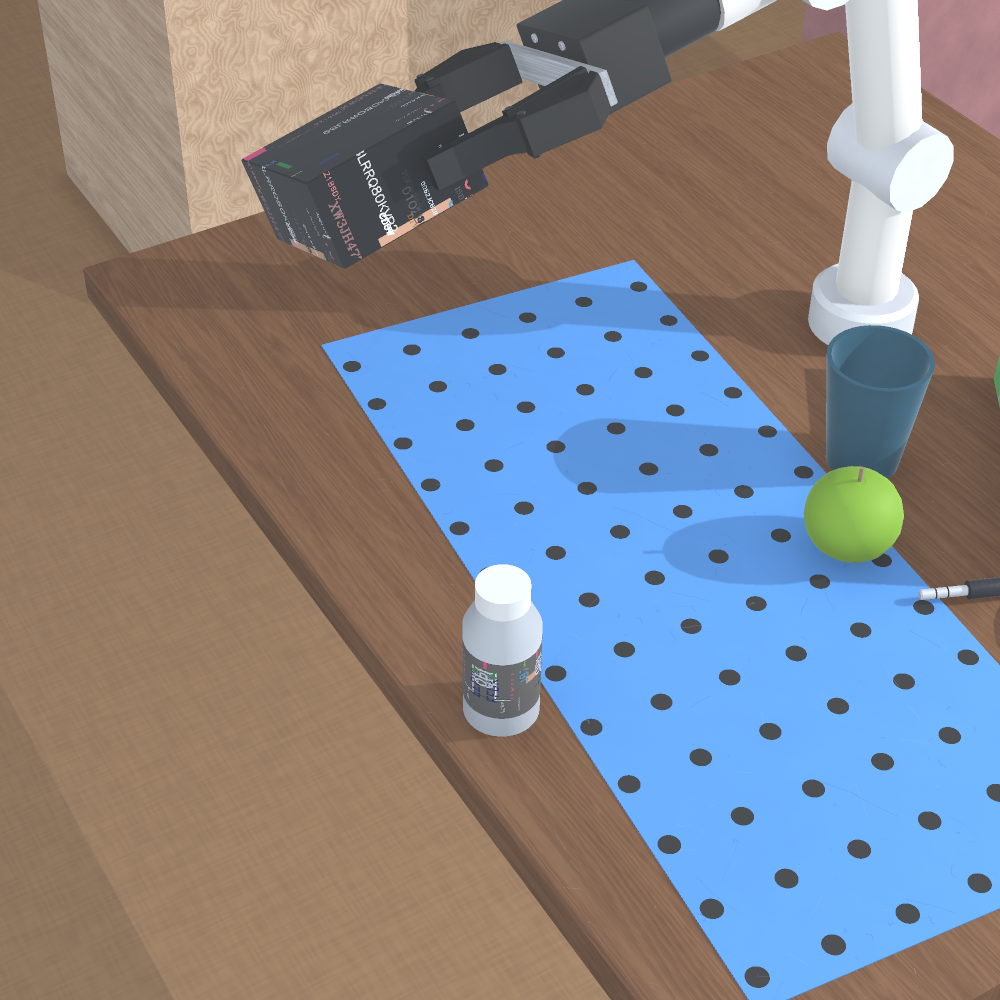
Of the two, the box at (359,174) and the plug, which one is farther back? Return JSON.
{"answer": "plug"}

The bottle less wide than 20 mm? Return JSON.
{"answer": false}

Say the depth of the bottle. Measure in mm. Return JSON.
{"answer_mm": 997}

